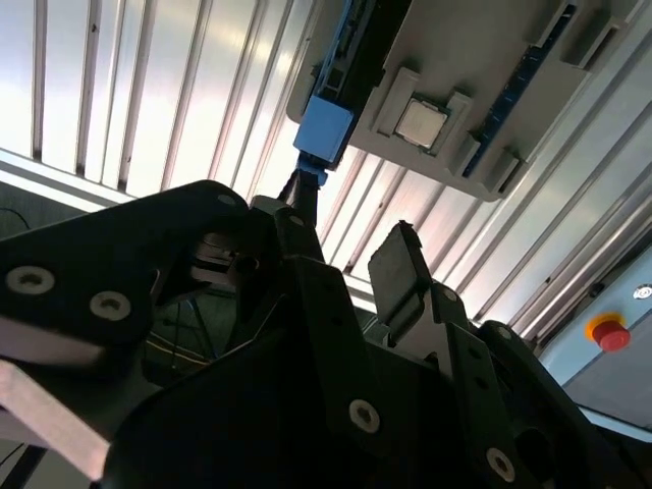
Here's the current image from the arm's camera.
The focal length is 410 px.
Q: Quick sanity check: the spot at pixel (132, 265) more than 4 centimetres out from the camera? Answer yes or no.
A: Yes.
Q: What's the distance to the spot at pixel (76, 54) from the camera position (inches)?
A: 13 inches.
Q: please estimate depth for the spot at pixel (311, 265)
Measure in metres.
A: 0.09 metres.
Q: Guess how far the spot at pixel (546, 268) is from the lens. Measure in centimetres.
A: 42 centimetres.
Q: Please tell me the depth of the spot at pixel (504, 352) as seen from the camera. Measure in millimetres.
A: 109 millimetres.
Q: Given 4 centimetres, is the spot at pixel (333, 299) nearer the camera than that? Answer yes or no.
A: No.
